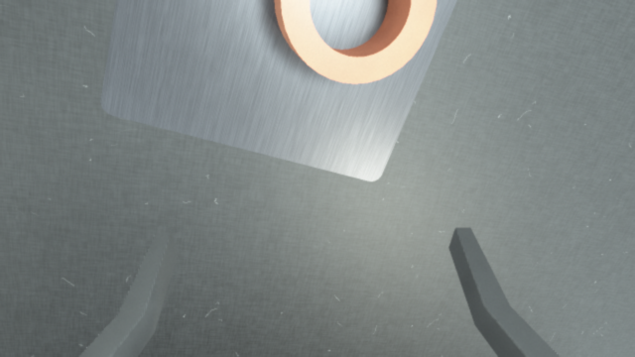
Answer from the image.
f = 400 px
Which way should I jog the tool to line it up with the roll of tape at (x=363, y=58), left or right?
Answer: right
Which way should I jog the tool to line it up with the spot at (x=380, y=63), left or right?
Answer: right
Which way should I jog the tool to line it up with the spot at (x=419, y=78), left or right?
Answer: right
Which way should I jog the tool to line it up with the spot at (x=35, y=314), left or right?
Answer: left
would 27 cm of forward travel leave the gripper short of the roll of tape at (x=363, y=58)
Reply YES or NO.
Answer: NO.
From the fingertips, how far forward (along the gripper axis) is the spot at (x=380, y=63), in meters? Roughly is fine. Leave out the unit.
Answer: 0.21
